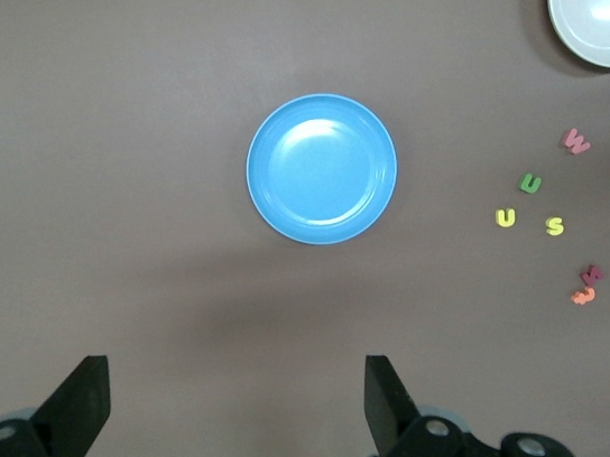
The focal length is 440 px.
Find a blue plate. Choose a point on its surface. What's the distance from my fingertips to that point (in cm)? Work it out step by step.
Where the fingertips would meet: at (238, 365), depth ≈ 16.4 cm
Blue plate: at (321, 157), depth ≈ 58.6 cm
Forward = object depth − fingertip depth = 58.6 − 16.4 = 42.2 cm
Right of the fingertips ≈ 8.5 cm
Down from the fingertips ≈ -12.1 cm
Total distance = √(forward² + right² + down²) = √(42.2² + 8.5² + (-12.1)²) = 44.7 cm
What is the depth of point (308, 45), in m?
0.574
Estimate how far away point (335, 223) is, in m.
0.592
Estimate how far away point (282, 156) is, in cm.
58.5
